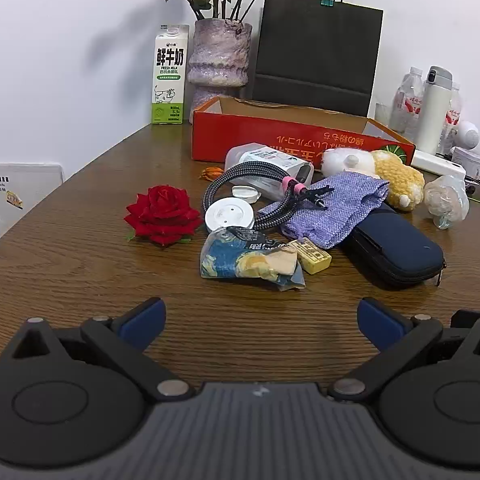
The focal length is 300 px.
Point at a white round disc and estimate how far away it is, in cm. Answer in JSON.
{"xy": [229, 214], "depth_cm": 24.9}
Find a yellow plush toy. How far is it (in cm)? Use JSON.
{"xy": [398, 182], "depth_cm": 33.4}
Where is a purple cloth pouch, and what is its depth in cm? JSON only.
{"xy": [330, 210], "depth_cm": 25.5}
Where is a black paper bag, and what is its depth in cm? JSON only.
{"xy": [318, 49], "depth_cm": 55.1}
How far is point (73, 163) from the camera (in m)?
0.776
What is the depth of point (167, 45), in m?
0.543
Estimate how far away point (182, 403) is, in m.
0.053
